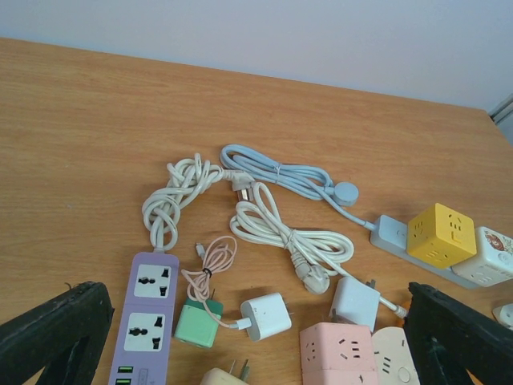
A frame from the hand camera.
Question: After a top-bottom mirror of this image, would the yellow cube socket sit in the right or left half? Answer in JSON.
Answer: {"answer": "right"}

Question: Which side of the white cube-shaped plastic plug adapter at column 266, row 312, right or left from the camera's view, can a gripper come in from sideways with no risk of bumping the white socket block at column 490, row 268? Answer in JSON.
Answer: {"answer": "left"}

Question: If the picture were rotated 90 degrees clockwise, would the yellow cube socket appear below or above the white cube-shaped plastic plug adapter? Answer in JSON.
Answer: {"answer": "below"}

